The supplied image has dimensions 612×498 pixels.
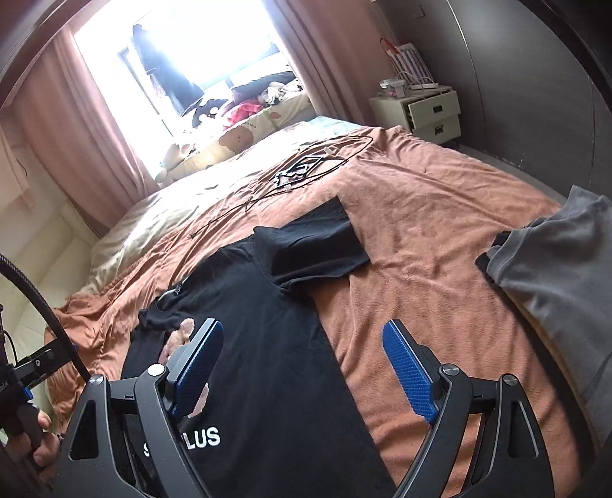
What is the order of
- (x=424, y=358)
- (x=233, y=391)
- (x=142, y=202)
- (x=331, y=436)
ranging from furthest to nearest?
(x=142, y=202)
(x=233, y=391)
(x=331, y=436)
(x=424, y=358)

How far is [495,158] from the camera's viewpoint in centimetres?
92.8

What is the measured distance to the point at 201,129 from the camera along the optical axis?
1.507 meters

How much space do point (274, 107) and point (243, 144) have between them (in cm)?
31.4

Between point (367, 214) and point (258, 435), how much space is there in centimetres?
39.5

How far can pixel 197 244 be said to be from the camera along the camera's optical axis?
66.7 centimetres

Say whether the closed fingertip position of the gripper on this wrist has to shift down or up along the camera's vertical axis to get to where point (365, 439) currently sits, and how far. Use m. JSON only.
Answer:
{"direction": "down", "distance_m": 0.146}

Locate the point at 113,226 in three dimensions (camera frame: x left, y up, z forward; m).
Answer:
(1.364, 0.247, 1.329)

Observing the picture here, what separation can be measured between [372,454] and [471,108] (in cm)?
158.8

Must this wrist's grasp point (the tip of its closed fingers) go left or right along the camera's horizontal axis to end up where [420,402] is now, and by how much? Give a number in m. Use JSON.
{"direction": "right", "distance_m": 0.043}

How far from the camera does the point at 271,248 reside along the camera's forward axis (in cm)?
46.6

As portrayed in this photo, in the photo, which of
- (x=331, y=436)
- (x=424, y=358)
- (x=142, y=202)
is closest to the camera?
(x=424, y=358)

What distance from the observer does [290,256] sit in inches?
17.15

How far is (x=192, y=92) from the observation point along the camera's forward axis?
129.9cm

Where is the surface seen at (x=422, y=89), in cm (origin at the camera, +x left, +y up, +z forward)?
(-69.0, 97.5, 97.1)

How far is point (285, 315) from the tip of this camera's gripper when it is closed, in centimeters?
23.9

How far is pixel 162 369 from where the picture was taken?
0.236 feet

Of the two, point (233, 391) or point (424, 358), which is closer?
point (424, 358)

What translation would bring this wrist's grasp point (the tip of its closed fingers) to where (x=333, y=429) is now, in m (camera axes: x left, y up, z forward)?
(-0.034, -0.146, 0.080)

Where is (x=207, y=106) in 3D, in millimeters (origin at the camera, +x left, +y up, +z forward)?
(801, 1311, 1624)

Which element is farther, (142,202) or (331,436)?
(142,202)

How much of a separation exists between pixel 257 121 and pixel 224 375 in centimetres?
145.3

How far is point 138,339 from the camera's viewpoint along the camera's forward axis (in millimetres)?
524

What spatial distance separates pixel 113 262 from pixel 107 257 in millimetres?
241

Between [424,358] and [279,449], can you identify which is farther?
[279,449]

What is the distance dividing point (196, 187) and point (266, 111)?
2.221 ft

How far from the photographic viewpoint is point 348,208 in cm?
45.0
